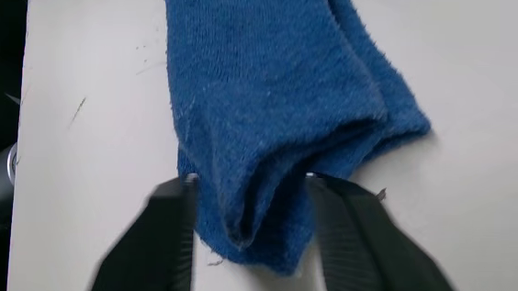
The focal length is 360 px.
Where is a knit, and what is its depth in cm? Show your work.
Position in the image: (284, 89)
Opposite edges: (172, 107), (404, 81)
Size in the image = sqrt((404 - 172)^2 + (107 - 81)^2) = 233 px
Real size ≈ 8.3 cm
Distance = focal length * real size / size in the image = 360 * 8.3 / 233 = 12.8 cm
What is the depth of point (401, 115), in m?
0.118
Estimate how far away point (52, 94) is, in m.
0.200
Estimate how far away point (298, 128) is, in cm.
10.6
